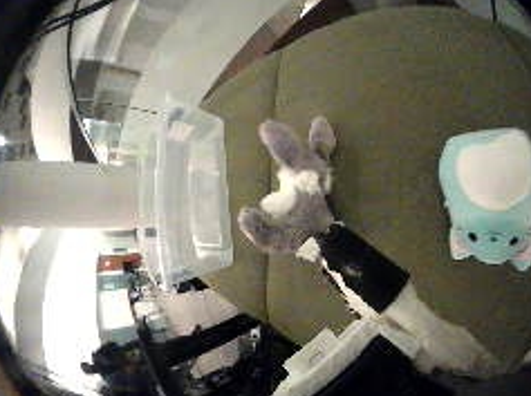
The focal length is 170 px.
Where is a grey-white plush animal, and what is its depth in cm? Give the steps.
Pixel: (294, 213)
Opposite edges: (284, 252), (288, 127)
Apparent size = sqrt((288 - 284)^2 + (252 - 127)^2) = 125 px
Real size: about 16.1 cm
Depth = focal length * real size / apparent size = 170 * 16.1 / 125 = 21.9 cm
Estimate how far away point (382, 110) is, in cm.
20.5
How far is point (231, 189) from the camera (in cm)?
41.7
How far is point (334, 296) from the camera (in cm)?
24.8
